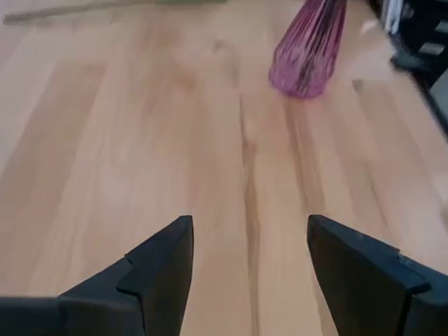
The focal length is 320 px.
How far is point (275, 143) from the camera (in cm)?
30.3
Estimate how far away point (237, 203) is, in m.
0.26
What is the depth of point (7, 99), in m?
0.28
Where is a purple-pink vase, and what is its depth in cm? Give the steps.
Location: (307, 50)
Edge pixels: (283, 38), (337, 52)
Apparent size = sqrt((337 - 283)**2 + (52 - 38)**2) = 56 px
Real size ~ 5.6 cm
Distance = focal length * real size / apparent size = 320 * 5.6 / 56 = 32.0 cm
